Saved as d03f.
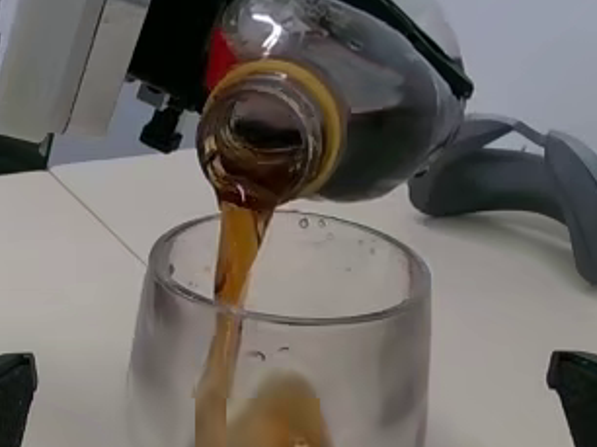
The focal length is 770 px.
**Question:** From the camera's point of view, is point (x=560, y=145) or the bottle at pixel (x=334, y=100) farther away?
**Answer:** Point (x=560, y=145).

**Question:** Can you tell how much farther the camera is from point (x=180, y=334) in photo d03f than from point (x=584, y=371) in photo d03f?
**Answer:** 6.4 cm.

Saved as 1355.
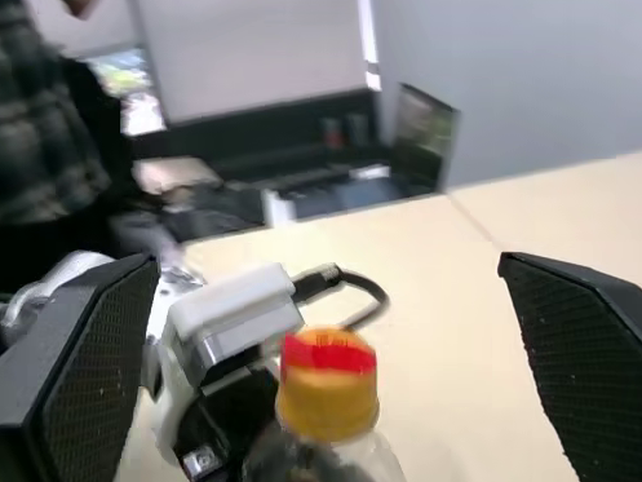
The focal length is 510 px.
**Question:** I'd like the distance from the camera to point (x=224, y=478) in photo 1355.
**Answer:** 19.6 cm.

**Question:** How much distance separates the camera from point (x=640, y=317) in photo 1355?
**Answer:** 7.3 cm.

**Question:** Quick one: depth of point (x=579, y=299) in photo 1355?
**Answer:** 8.1 cm.

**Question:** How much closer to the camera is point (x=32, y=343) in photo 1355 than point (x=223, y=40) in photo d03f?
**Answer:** 10.6 cm.

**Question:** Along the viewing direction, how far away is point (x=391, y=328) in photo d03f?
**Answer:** 16.4 cm.

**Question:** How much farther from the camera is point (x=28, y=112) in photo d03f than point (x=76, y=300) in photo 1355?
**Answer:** 10.3 cm.

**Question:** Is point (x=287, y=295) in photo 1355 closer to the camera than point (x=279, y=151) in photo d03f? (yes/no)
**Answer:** No.

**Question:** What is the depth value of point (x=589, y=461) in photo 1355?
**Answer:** 8.0 cm.

